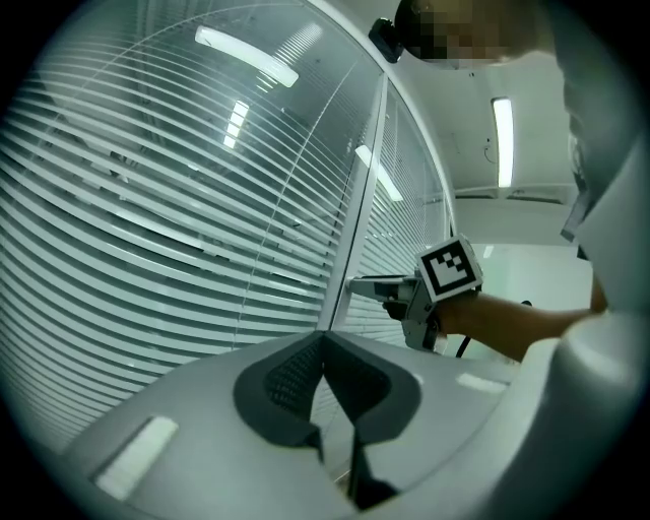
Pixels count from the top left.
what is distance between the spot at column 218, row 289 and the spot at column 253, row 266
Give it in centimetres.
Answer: about 5.8 centimeters
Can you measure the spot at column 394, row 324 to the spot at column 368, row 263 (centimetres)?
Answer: about 30.2 centimeters
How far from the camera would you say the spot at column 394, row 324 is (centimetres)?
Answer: about 51.6 centimeters
